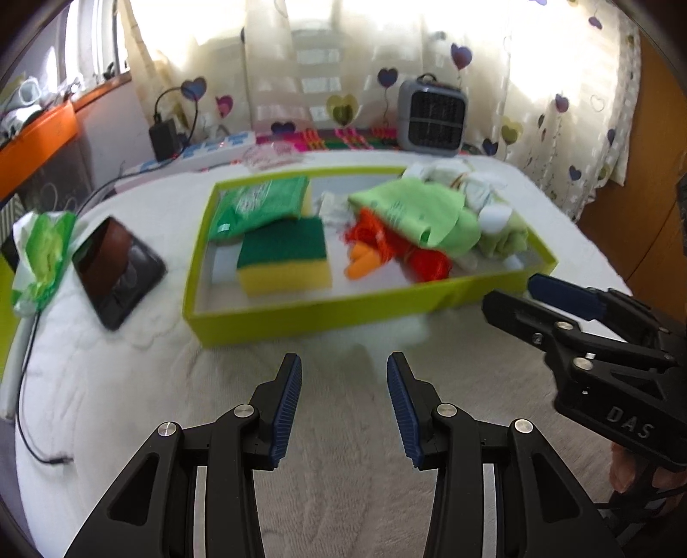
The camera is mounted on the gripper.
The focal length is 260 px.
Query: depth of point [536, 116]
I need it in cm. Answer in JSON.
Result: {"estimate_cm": 41.9}
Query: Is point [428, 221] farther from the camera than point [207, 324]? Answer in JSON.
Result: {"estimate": true}
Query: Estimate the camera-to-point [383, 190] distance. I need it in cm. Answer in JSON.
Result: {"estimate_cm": 21.2}
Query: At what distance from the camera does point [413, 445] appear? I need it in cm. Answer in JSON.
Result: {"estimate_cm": 6.9}
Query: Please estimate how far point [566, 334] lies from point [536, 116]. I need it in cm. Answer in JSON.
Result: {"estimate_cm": 69.8}
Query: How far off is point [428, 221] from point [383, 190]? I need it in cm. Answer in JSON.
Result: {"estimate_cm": 5.5}
